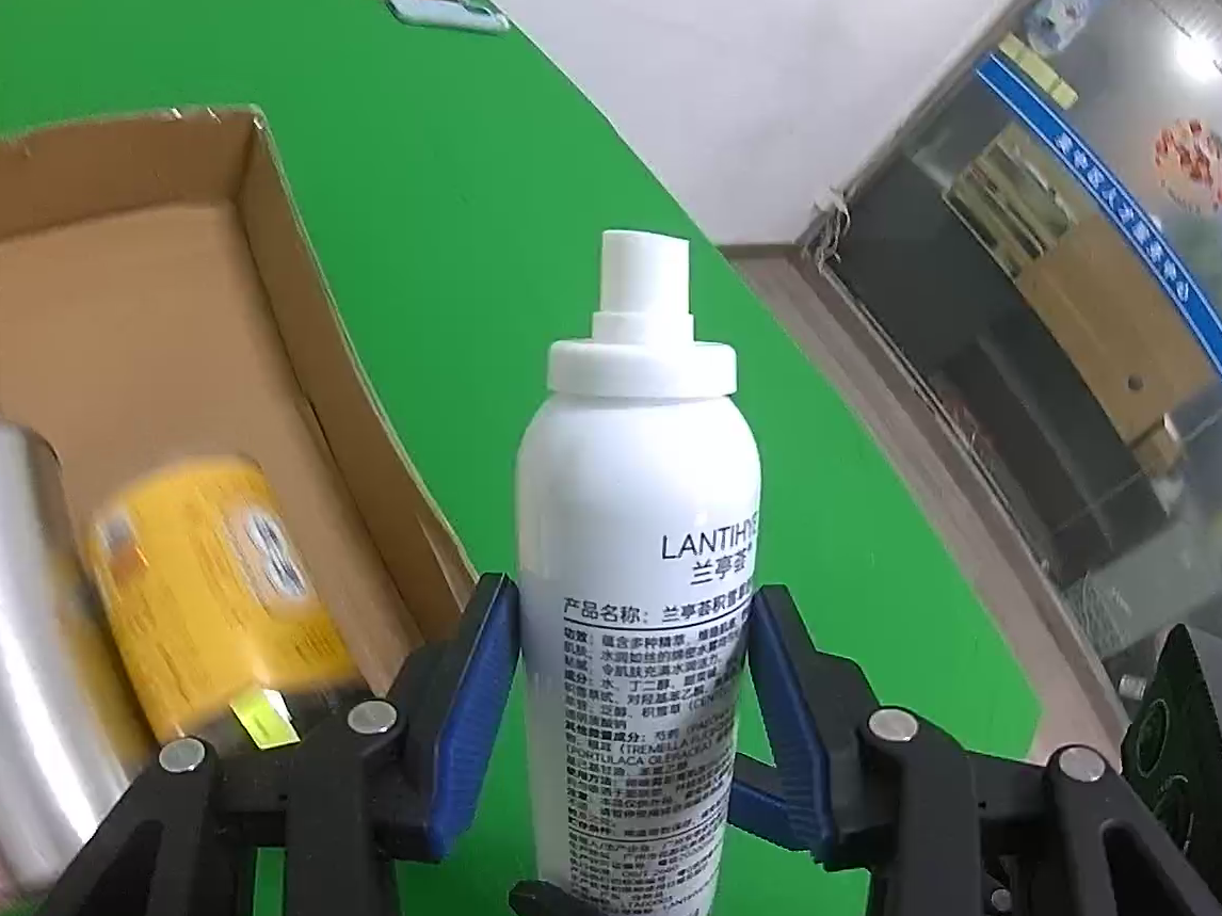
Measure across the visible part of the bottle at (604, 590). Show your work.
Actual size: about 4.4 cm
Endpoints: (520, 585), (750, 599)
Size in the image = sqrt((750 - 520)^2 + (599 - 585)^2) = 230 px
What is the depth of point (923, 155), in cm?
210.8
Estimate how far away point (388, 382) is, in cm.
39.9
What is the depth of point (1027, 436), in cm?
209.5
